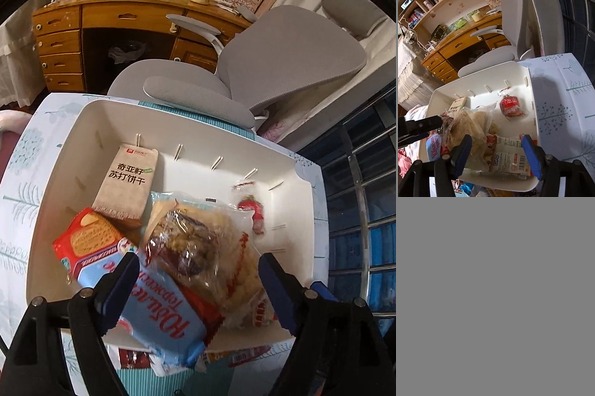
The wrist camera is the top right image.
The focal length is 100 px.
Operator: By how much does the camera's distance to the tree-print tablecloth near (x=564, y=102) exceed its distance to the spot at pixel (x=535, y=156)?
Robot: The gap is 0.141 meters.
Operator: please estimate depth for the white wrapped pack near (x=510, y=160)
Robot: Its depth is about 0.145 meters.
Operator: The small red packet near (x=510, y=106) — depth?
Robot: Approximately 0.236 meters.
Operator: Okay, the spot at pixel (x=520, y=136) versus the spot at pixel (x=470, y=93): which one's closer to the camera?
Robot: Looks like the spot at pixel (x=520, y=136).
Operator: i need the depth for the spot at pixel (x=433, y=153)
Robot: It's roughly 0.153 meters from the lens.
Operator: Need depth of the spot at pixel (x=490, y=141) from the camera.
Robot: I'd estimate 0.163 meters.
